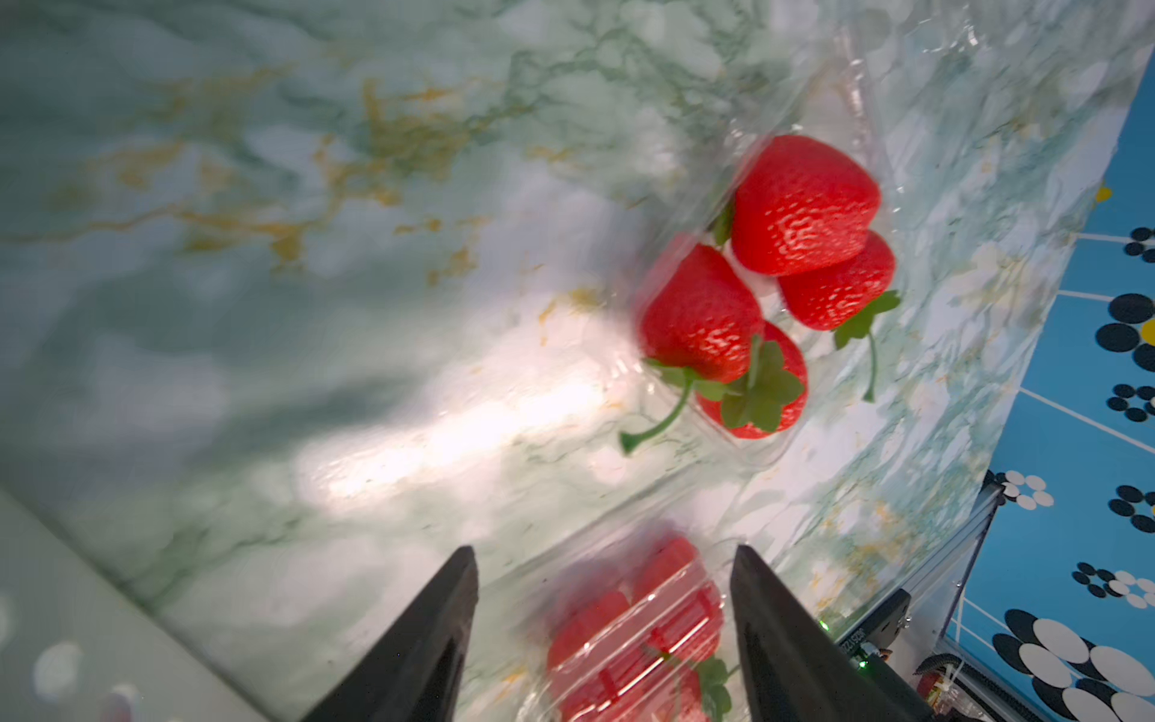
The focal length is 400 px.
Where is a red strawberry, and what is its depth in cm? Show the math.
Location: (808, 199)
Opposite edges: (739, 187), (864, 237)
Size in the image = √((864 - 739)² + (237 - 187)²) = 135 px
True size ≈ 4.2 cm
Depth = focal length · true size / size in the image = 400 · 4.2 / 135 = 12.4 cm
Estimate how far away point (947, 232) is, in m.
0.232
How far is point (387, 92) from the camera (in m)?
0.086
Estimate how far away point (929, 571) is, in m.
0.460
